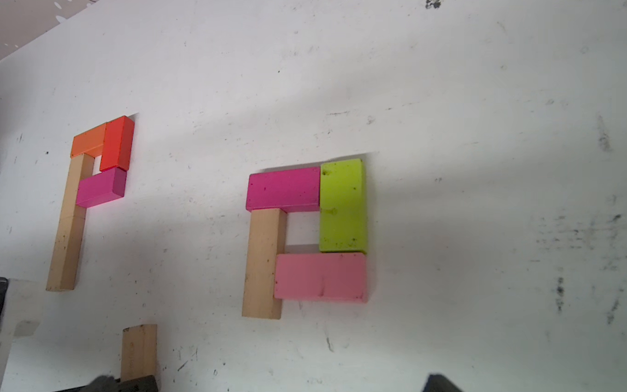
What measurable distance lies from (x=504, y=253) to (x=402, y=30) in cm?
17.5

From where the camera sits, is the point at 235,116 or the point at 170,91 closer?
the point at 235,116

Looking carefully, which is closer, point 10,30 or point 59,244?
point 59,244

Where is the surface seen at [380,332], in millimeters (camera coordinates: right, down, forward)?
(40, 79, 197)

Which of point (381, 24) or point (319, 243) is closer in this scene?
point (319, 243)

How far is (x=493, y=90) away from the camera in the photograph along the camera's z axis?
0.229 meters

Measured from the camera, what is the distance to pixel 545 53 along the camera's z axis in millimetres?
227

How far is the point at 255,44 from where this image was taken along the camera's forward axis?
0.320 meters

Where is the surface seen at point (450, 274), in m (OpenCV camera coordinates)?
(0.080, 0.045, 0.198)

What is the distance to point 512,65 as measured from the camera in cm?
23.0

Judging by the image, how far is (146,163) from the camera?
1.043ft

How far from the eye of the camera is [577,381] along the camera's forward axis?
0.546 feet

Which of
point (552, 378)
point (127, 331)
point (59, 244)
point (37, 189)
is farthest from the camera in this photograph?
point (37, 189)

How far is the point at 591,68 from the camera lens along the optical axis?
21.5 cm

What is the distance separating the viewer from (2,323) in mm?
146

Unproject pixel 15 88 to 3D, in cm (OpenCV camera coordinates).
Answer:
(-53.5, -18.1, 49.6)

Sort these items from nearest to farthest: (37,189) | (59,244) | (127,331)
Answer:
(127,331), (59,244), (37,189)

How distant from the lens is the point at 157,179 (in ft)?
0.998

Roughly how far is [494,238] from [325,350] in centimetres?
12.1

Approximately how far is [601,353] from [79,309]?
1.297ft

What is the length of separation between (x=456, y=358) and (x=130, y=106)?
401mm

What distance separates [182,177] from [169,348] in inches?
5.78

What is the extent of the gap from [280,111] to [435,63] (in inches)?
4.88
